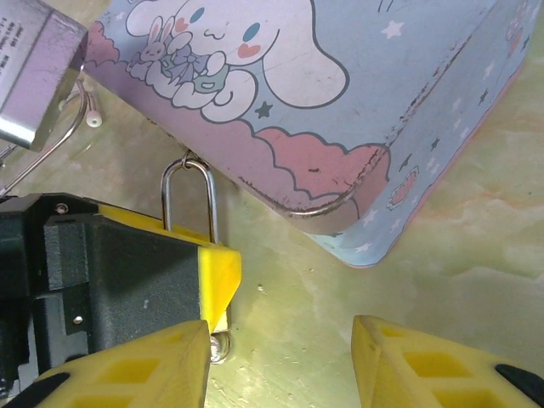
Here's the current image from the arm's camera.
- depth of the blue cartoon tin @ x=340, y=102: 9.0 cm.
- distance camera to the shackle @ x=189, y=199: 20.1 cm.
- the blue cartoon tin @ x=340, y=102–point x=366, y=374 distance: 6.9 cm.
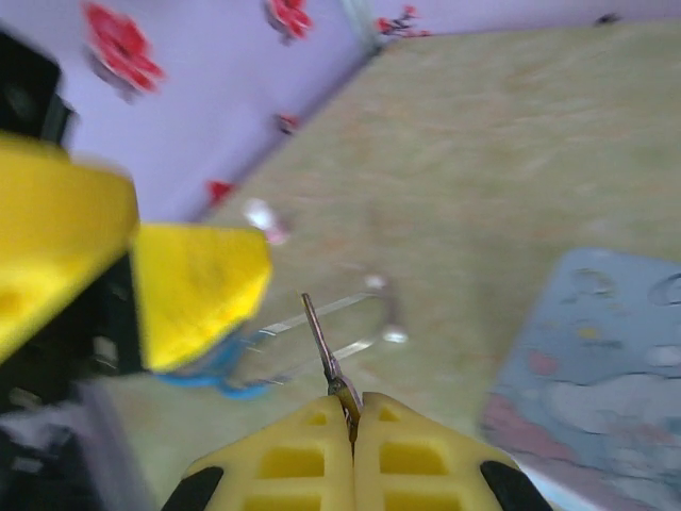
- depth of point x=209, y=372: 40.4 cm.
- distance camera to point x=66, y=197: 7.6 cm.
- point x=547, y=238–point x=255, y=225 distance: 30.4 cm.
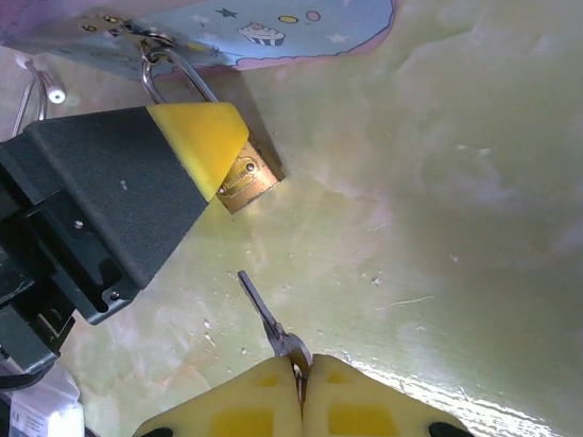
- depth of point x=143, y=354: 23.8 cm.
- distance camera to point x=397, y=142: 14.4 cm.
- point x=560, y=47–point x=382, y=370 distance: 11.5 cm.
